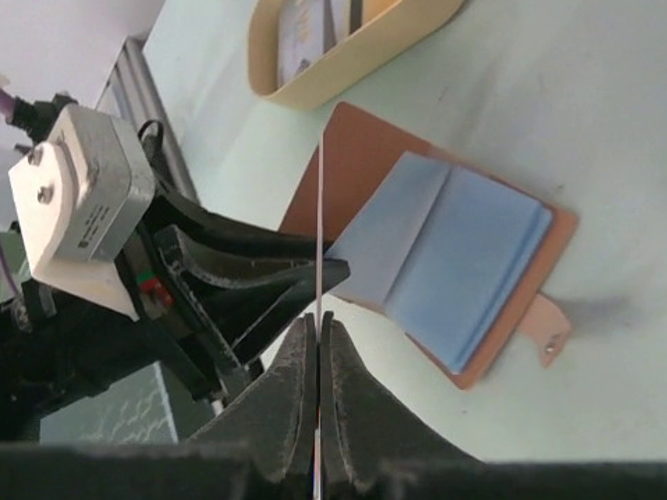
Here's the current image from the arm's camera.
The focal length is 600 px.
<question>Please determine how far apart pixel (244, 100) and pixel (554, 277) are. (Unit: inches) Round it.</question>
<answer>About 14 inches.</answer>
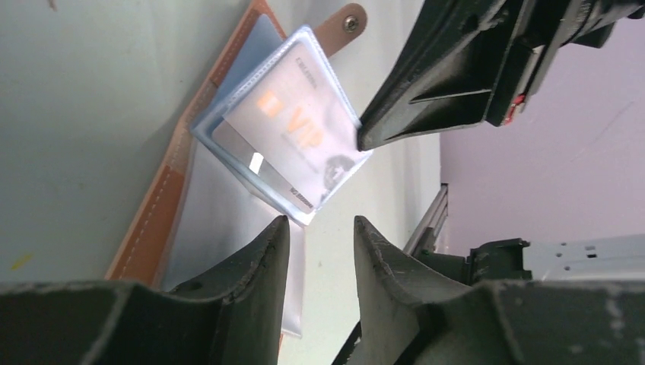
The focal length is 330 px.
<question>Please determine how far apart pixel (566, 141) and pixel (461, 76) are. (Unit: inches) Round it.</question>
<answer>About 22 inches.</answer>
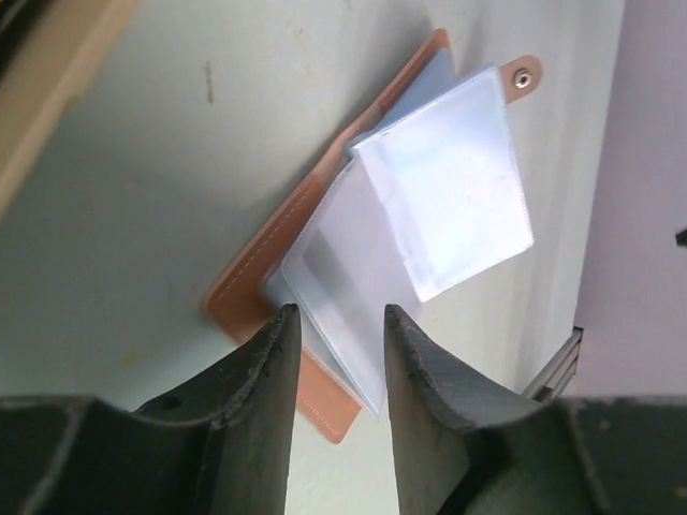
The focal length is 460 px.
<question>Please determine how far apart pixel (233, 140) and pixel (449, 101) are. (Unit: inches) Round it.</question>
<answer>About 3 inches.</answer>
